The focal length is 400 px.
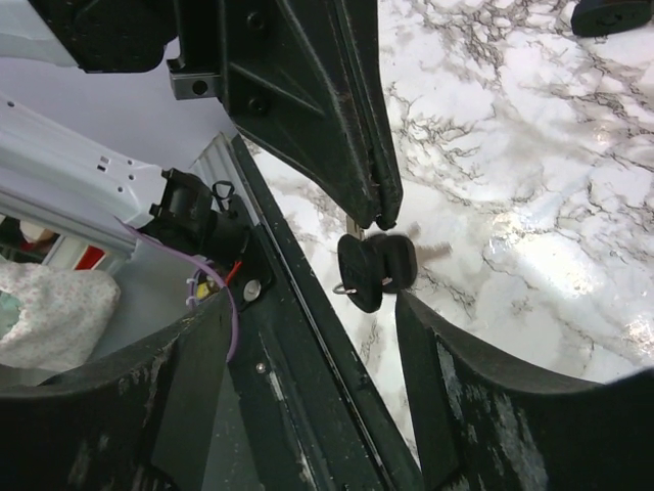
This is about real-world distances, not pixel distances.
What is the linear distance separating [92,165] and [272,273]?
22.8 cm

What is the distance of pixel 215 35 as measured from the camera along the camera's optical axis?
0.158m

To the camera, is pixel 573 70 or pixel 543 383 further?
pixel 573 70

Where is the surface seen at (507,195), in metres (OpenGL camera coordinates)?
(0.156, 0.046, -0.352)

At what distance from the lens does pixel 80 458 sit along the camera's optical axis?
0.060 metres

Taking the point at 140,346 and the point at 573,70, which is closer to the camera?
the point at 140,346

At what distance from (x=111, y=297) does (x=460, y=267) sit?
644 millimetres

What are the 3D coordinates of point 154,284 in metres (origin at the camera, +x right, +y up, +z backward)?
(-0.304, -0.065, -0.695)

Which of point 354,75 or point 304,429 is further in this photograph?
point 304,429

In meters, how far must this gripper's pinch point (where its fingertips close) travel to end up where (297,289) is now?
0.328

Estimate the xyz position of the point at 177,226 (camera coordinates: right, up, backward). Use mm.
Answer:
(-174, 24, -456)

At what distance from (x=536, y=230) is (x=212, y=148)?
603 millimetres

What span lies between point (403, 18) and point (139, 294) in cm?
61.7

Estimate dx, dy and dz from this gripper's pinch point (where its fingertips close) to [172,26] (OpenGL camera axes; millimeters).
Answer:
(-78, 138, -63)

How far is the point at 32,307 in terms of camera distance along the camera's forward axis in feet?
2.084

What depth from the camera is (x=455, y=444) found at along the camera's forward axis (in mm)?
80

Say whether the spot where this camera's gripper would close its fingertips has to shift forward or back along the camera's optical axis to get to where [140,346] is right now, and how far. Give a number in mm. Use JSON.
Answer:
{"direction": "back", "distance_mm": 55}

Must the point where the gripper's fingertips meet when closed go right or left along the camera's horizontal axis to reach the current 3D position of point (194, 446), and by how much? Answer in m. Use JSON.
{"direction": "left", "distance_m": 0.030}

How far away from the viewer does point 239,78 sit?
151 millimetres

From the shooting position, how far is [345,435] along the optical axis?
363mm

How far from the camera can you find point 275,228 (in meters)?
0.543

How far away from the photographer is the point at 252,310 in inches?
19.87

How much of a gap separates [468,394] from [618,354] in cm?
25.5

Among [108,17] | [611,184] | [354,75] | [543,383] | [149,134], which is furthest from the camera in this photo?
[149,134]

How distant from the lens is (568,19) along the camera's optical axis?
0.378 meters

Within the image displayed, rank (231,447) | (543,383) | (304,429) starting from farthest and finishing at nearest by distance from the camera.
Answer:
(231,447) → (304,429) → (543,383)

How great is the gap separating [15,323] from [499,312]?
2.340 ft
